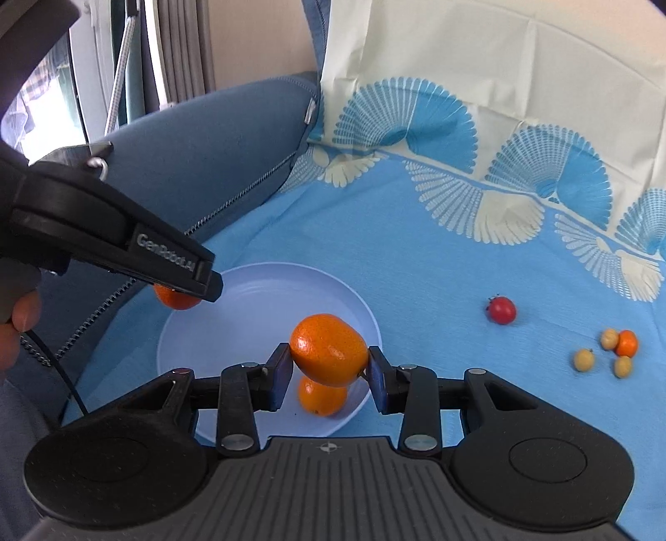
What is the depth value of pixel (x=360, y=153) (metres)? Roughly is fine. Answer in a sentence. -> The camera is separated from pixel (x=360, y=153) by 0.50 m.
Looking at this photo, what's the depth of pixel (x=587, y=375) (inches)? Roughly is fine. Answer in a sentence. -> From the lens, pixel (x=587, y=375) is about 9 in away.
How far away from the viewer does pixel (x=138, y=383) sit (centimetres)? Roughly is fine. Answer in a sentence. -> The camera sees pixel (x=138, y=383) at a depth of 22 cm.
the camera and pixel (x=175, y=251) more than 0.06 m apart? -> yes
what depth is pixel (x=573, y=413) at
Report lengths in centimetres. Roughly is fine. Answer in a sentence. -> Pixel (x=573, y=413) has a depth from the camera of 21 cm.
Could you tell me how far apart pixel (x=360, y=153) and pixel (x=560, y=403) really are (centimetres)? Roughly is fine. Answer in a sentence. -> distance from pixel (x=360, y=153) to pixel (x=560, y=403) is roughly 47 cm
